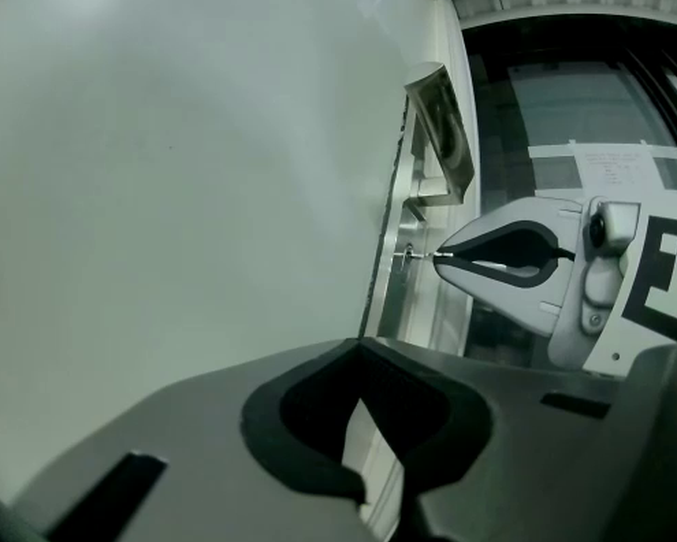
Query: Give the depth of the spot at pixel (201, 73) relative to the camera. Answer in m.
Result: It's roughly 0.055 m from the lens.
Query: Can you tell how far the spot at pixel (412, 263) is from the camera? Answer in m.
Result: I'd say 0.198 m.
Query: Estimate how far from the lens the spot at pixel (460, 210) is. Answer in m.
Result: It's roughly 0.246 m from the lens.
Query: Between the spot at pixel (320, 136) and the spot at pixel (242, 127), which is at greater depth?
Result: The spot at pixel (320, 136), it's more distant.
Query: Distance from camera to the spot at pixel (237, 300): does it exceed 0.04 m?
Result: Yes.
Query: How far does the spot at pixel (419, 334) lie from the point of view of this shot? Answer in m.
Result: The spot at pixel (419, 334) sits about 0.213 m away.
